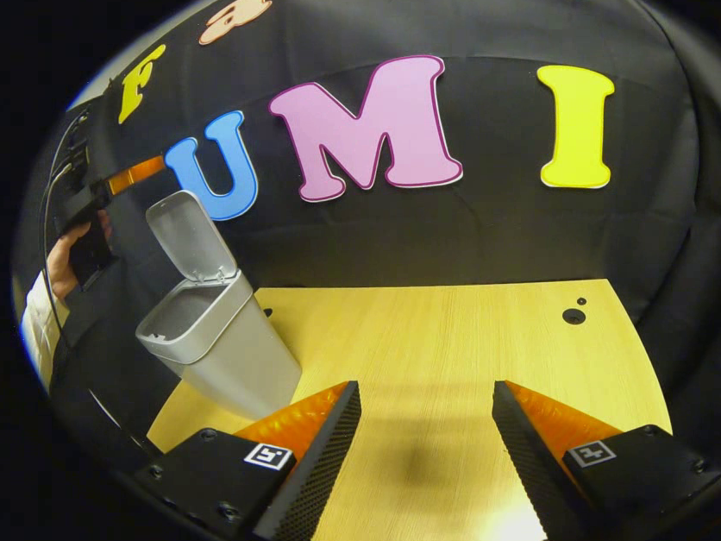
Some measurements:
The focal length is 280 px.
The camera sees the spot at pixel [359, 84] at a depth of 0.408m.
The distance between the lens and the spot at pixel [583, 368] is 0.363m.
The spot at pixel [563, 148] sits 0.360m from the camera.
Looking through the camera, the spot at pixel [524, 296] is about 0.589m away.
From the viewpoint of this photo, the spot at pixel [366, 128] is 0.469m away.
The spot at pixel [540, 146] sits 0.379m from the camera.
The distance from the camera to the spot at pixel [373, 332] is 0.648m.
